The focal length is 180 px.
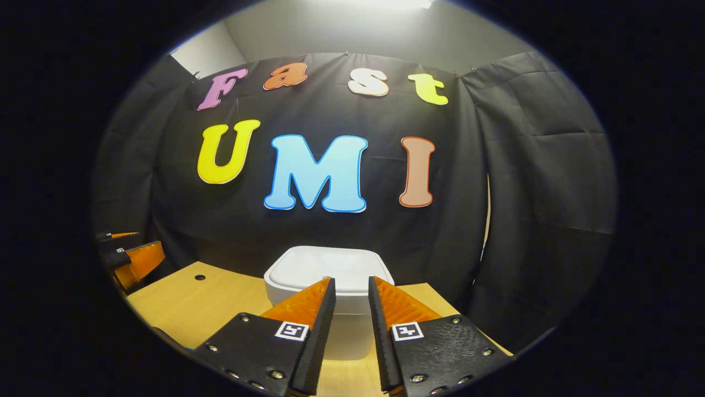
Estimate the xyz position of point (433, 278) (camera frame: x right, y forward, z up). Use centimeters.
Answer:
(38.4, 72.8, -41.3)

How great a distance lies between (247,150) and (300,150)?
235mm

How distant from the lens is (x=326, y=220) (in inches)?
24.42

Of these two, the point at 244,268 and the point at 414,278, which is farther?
the point at 414,278

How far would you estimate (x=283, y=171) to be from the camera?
0.585 m

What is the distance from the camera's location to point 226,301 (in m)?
0.394

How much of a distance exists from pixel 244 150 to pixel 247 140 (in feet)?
0.155

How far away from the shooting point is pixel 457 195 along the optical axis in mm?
681

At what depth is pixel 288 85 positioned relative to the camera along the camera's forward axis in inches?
23.44

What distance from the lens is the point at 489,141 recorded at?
581 millimetres

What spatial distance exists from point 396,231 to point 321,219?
305 mm

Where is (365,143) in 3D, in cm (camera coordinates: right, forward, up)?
(3.9, 61.4, 25.7)

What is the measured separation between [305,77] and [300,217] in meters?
0.738

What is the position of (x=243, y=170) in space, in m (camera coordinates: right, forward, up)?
(-0.441, 0.584, 0.152)

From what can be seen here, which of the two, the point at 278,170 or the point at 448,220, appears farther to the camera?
the point at 448,220

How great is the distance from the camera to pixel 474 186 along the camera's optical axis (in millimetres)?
642

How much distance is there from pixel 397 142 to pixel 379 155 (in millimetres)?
105

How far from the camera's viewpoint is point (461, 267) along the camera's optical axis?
675mm

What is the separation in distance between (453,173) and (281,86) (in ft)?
3.026

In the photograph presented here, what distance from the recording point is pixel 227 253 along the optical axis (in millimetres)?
592
